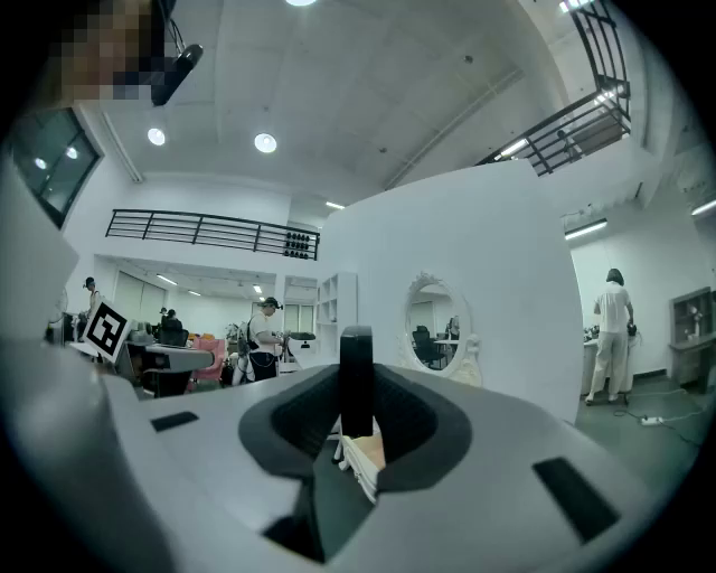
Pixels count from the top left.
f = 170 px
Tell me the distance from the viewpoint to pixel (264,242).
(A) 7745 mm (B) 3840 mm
(B) 3840 mm
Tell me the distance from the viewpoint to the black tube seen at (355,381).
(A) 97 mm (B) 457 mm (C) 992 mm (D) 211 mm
(A) 97 mm
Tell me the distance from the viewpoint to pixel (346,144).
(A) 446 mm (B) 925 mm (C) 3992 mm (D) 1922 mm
(C) 3992 mm
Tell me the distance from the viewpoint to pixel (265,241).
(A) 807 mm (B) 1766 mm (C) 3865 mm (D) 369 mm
(C) 3865 mm
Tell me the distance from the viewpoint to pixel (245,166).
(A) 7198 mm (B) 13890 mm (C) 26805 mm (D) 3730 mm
(D) 3730 mm
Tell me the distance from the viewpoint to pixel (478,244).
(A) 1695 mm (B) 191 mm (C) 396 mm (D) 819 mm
(D) 819 mm
